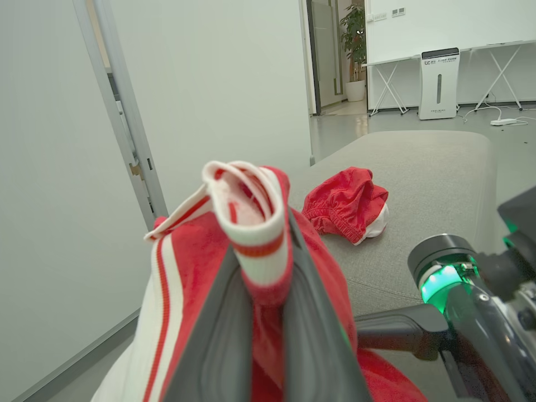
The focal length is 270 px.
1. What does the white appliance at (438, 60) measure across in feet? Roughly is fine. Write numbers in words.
one foot
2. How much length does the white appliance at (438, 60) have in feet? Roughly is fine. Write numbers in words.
two feet
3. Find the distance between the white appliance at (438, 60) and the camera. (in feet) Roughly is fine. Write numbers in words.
nine feet
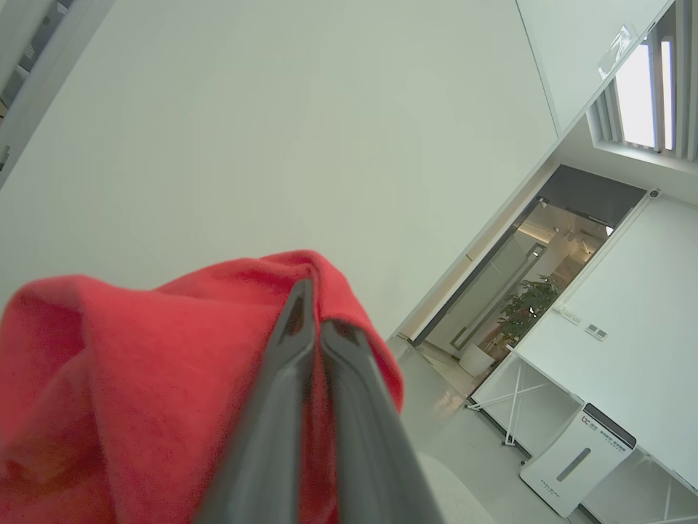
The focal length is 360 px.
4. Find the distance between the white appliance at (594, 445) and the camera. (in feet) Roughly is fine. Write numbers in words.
seven feet
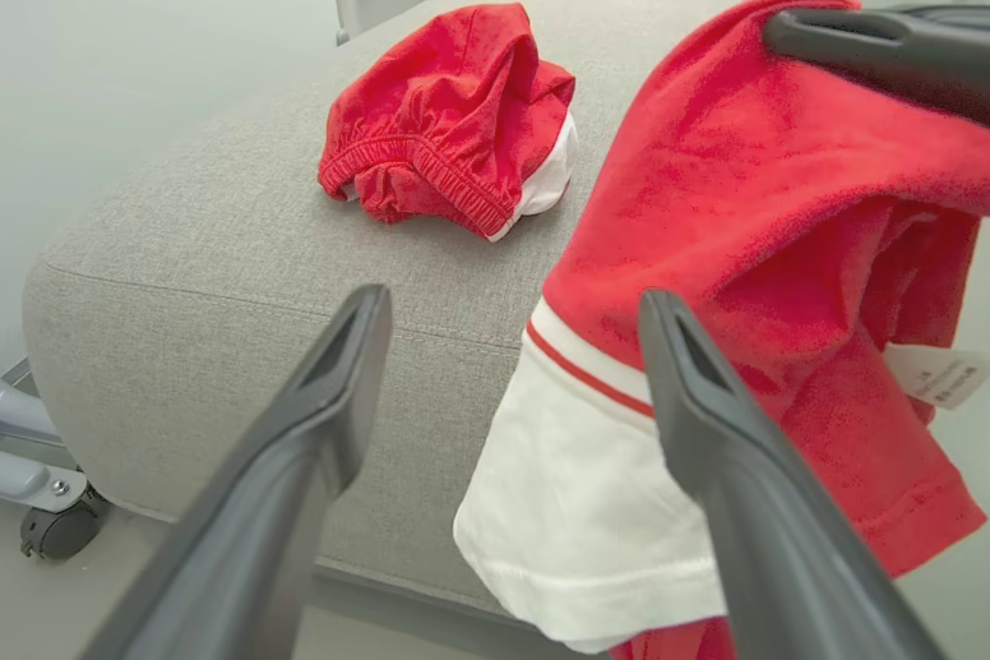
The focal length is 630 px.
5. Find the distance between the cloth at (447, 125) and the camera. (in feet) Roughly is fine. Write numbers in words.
one foot
